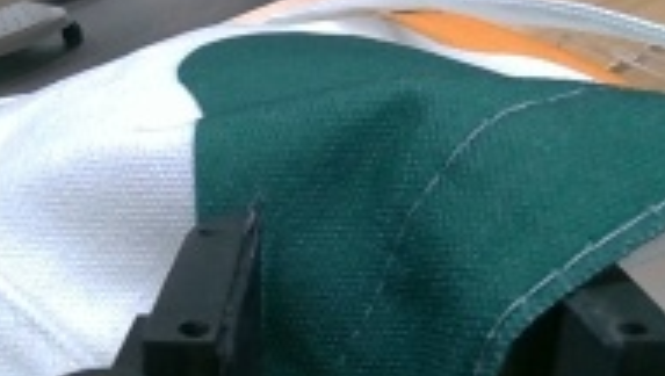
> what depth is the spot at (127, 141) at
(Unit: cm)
About 16.3 centimetres.
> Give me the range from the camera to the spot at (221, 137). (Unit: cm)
About 15.4 centimetres.
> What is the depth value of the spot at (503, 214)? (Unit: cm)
About 10.3 centimetres.
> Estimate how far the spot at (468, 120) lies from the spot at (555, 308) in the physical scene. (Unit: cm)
About 5.0 centimetres.
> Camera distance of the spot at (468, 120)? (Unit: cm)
About 13.1 centimetres.
